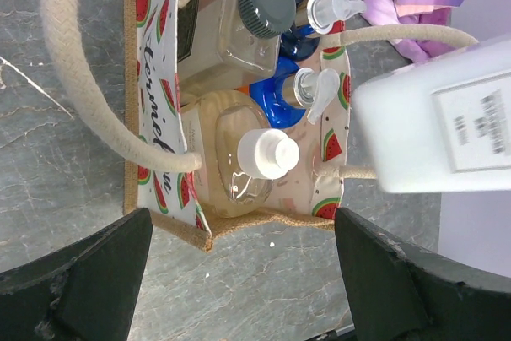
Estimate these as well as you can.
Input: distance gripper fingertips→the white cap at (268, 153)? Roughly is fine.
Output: About 5 centimeters from the white cap at (268, 153).
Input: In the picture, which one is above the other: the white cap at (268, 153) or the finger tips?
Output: The white cap at (268, 153) appears above the finger tips in the picture.
